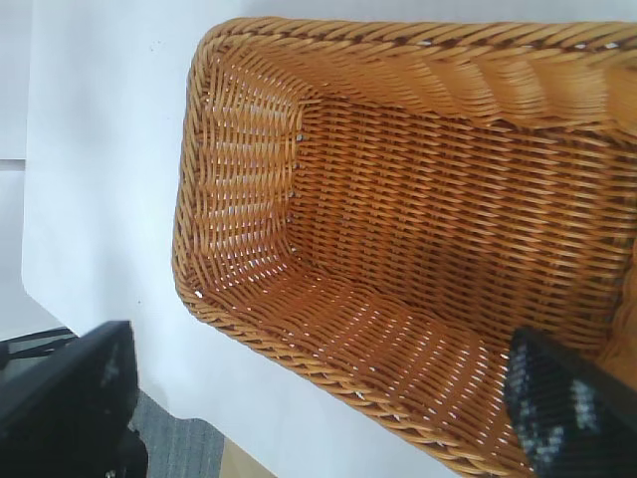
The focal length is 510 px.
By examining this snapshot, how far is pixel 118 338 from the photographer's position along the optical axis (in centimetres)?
11.0

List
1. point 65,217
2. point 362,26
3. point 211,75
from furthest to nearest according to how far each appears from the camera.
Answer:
point 65,217
point 211,75
point 362,26

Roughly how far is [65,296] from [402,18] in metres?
0.482

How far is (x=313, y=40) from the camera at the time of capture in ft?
0.857

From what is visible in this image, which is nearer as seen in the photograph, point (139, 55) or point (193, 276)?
point (193, 276)

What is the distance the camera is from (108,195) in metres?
0.527

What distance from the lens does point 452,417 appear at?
0.799 feet

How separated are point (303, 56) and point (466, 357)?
192 mm

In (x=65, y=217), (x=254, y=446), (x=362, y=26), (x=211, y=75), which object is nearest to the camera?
(x=362, y=26)

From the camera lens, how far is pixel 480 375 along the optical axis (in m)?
0.274

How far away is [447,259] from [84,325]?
43.5cm

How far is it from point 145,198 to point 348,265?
239 millimetres

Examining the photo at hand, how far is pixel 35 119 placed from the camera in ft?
1.992

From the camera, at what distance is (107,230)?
0.532 m

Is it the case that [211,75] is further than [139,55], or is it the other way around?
[139,55]

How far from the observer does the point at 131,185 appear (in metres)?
0.502

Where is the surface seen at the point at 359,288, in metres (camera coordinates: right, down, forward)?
(0.026, 0.041, 0.344)

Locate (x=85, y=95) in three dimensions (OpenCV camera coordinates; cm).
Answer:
(-24.8, -14.0, 54.0)

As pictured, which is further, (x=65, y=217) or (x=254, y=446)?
(x=65, y=217)

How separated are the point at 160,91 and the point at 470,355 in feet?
1.143

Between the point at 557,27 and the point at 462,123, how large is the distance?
0.355 feet

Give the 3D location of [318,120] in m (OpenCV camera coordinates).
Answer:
(-0.003, -0.075, 0.356)

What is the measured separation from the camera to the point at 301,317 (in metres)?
0.319
